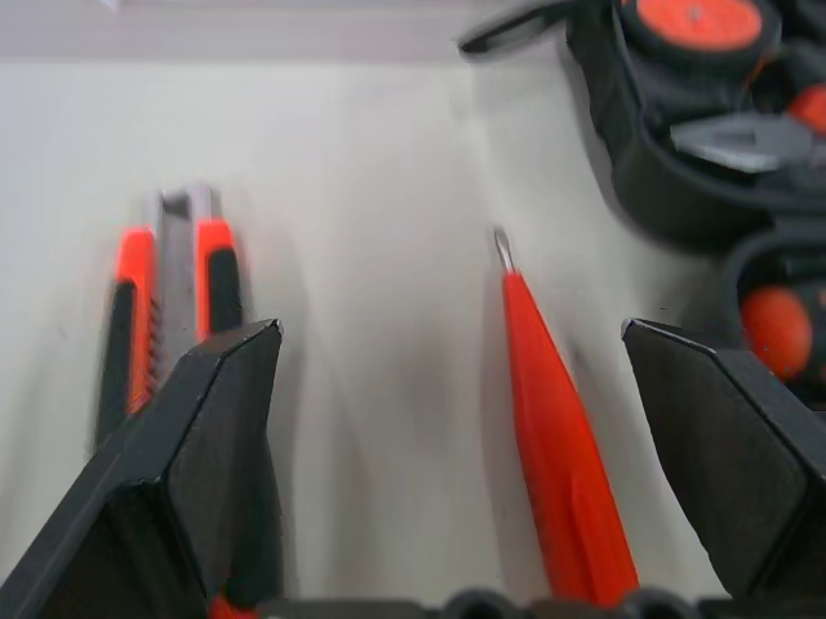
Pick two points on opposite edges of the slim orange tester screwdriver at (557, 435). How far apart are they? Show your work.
True size: about 1.7 cm
Endpoints: (517, 448), (589, 426)
Size in the image = sqrt((589 - 517)^2 + (448 - 426)^2) = 75 px
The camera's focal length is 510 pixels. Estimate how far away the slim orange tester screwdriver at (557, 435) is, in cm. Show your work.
Depth = focal length * true size / size in the image = 510 * 1.7 / 75 = 11.6 cm
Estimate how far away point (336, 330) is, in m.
0.133
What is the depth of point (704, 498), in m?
0.076
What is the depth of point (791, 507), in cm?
6.0
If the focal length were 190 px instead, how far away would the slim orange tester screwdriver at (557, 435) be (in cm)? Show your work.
Depth = focal length * true size / size in the image = 190 * 1.7 / 75 = 4.3 cm
